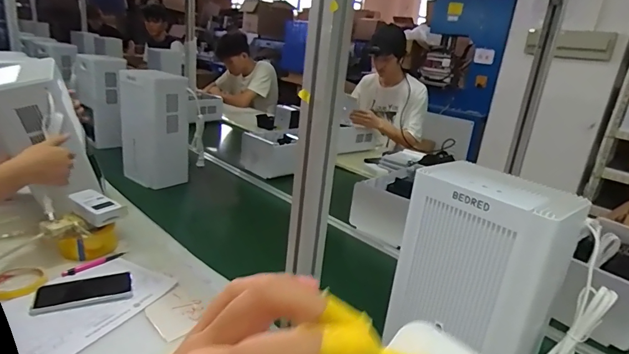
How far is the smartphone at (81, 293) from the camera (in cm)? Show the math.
Edge pixels: (32, 302), (131, 284)
Actual size parallel to the image plane ~ 19.0 cm
Size in the image = sqrt((131 - 32)**2 + (302 - 284)**2) = 101 px
Focal length ~ 400 px
Depth = focal length * actual size / size in the image = 400 * 19.0 / 101 = 75.2 cm
